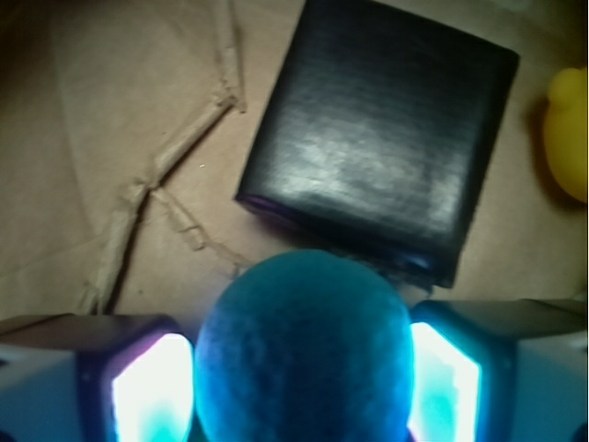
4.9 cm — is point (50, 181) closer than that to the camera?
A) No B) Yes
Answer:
A) No
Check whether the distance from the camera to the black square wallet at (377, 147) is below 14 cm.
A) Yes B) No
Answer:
A) Yes
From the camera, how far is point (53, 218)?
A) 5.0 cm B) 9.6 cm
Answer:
B) 9.6 cm
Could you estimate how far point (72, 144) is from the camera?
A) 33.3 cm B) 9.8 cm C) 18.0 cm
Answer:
B) 9.8 cm
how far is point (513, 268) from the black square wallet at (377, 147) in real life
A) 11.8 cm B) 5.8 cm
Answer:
B) 5.8 cm
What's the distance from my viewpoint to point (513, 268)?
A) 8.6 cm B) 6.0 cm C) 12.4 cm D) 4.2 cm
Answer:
A) 8.6 cm
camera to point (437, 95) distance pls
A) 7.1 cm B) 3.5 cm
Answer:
A) 7.1 cm
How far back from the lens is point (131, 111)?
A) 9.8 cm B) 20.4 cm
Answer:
A) 9.8 cm
